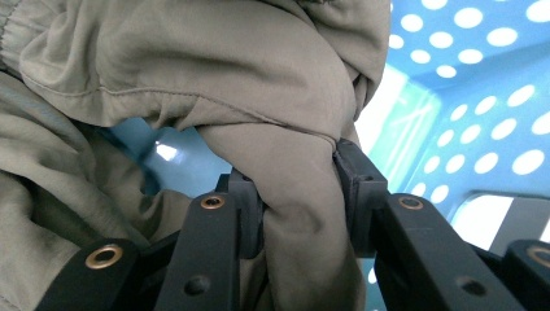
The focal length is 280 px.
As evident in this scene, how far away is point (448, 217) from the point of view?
11.0 cm

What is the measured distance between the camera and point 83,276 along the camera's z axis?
2.13 inches

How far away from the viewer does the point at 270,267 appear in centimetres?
8.2

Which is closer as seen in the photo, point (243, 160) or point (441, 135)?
point (243, 160)

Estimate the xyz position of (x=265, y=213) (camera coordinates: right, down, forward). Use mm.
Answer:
(-3, 17, 85)

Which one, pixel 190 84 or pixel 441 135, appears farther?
pixel 441 135

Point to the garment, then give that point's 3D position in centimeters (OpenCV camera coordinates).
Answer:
(296,195), at (0.6, 1.1, 7.9)

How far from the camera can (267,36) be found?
7.9 centimetres

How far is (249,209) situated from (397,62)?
0.122 m

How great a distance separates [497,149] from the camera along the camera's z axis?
0.105 metres

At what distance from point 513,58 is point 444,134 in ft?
0.136

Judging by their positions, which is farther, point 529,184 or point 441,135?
point 441,135

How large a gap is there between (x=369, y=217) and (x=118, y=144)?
131mm

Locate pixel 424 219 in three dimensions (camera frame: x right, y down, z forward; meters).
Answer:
(0.036, 0.015, 0.067)

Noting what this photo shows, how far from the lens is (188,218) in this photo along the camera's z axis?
2.69 inches

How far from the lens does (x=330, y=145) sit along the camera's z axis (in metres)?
0.091

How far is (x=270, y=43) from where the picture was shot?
0.079 meters

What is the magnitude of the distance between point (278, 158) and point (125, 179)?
0.279 feet
